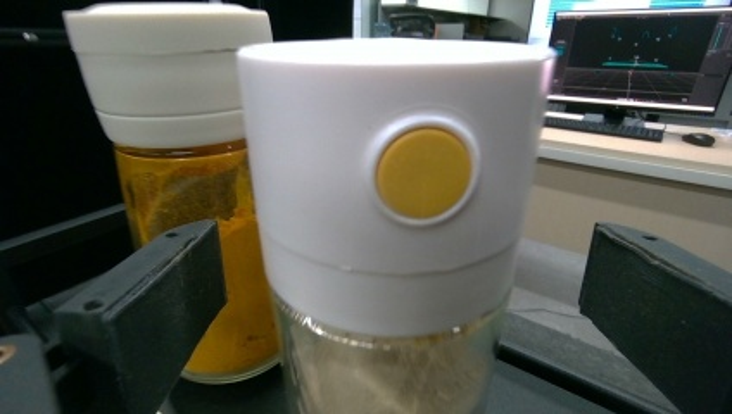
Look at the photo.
In camera coordinates, point (553, 225) has a depth of 1.40 meters.
The vector from point (568, 214) to point (574, 192) has a length of 0.09 meters.
The distance from the camera to point (574, 192) is 1.32 meters.
A straight line from point (549, 157) to point (660, 223) would be 0.40 meters long.
In camera coordinates, point (660, 223) has a depth of 1.22 meters.
The Euclidean distance from point (596, 176) to point (713, 238) measures 0.37 meters.
In camera coordinates, point (713, 238) has a depth of 1.15 meters.
Relative to the camera, point (568, 214) sits at a depth of 1.36 meters.
